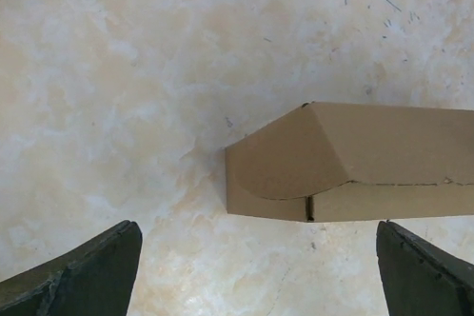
Operator: Is the cardboard at (346, 161) within a radius of 4.6 cm around the gripper fingertips? Format: JSON
Robot: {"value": false}
